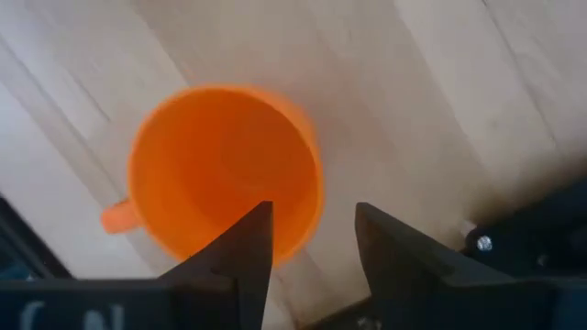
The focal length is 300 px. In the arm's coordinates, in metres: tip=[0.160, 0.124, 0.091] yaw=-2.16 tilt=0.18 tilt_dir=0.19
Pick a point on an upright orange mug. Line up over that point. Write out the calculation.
Upright orange mug: pixel (225, 170)
Going straight down, the gripper lands at: (327, 157)
Gap right in the picture: about -0.070 m
Gap up in the picture: about -0.008 m
Picture right, in the arm's axes = (cos(yaw), sin(yaw)) = (cos(-2.16), sin(-2.16)) = (-0.556, -0.831)
Picture up, in the arm's axes = (-sin(yaw), cos(yaw)) = (0.831, -0.556)
Move = gap right * picture right + gap up * picture up = -0.070 * (-0.556, -0.831) + (-0.008) * (0.831, -0.556) = (0.032, 0.063) m
New position = tip + move = (0.160, 0.124) + (0.032, 0.063) = (0.192, 0.187) m
Length of the move = sqrt(0.032^2 + 0.063^2) = 0.071 m
Lined up before the move (within 0.02 m)? 0.071 >= 0.02, so no
